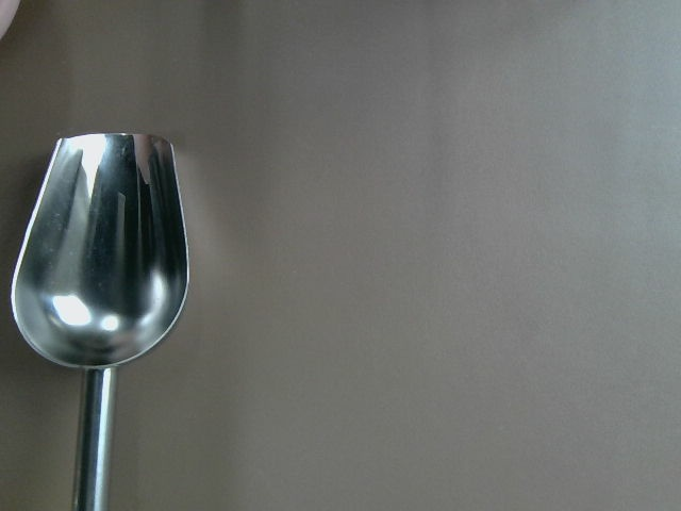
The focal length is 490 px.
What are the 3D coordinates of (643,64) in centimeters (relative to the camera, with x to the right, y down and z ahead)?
(21.2, -13.3, 34.5)

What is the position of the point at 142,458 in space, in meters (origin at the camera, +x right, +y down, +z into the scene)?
(-0.127, 0.130, 0.313)

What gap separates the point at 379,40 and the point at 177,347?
0.800 ft

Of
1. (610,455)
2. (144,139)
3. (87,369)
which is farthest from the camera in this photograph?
(610,455)

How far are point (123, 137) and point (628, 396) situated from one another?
0.374 metres

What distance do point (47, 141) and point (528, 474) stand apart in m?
0.384

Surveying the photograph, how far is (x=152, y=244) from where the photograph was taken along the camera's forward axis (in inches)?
11.87

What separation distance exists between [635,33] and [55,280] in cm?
41.6

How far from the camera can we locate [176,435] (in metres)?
0.315

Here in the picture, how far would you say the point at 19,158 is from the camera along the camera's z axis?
1.035 feet

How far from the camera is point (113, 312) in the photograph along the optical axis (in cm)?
29.5

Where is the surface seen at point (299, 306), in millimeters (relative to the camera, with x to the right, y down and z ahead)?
(-28, 34, 323)

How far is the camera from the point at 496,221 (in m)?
0.334

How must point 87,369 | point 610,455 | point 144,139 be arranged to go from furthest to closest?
point 610,455, point 144,139, point 87,369

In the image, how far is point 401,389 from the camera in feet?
1.066

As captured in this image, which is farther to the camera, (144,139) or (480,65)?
(480,65)

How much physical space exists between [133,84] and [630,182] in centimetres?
34.3

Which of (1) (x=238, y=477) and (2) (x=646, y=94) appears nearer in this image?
(1) (x=238, y=477)

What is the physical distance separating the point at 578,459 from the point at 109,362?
0.304m

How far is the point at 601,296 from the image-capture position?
33.6 centimetres

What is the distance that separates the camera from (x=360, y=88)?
13.04 inches

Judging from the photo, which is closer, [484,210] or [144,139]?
[144,139]

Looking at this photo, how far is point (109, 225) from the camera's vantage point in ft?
0.986
